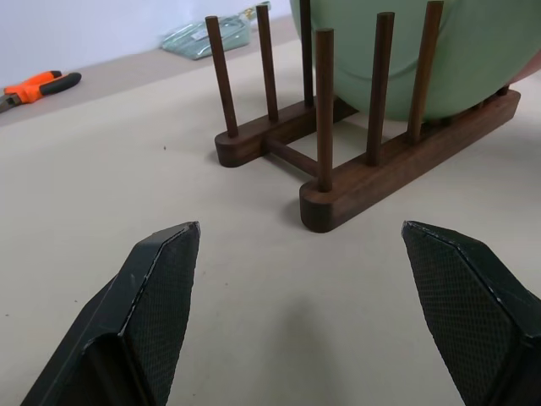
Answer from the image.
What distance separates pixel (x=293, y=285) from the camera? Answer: 5.9 inches
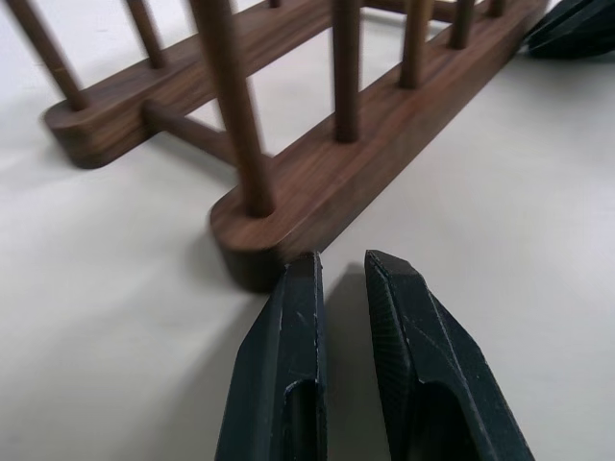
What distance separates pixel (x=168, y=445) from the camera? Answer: 3.1 inches
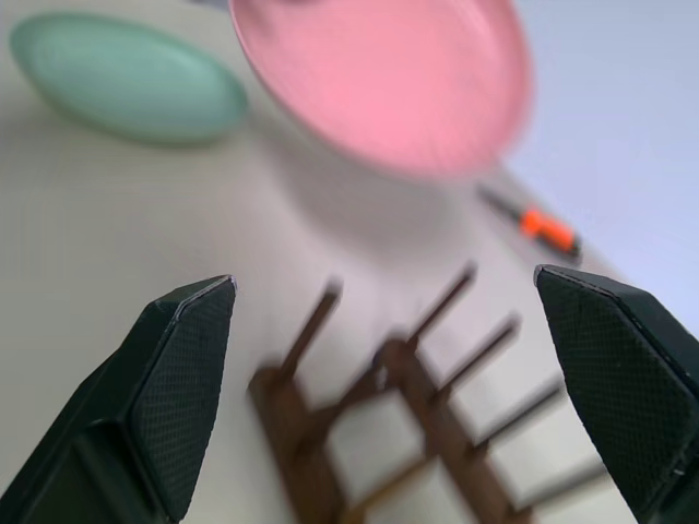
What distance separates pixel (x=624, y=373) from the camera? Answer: 2.8 inches
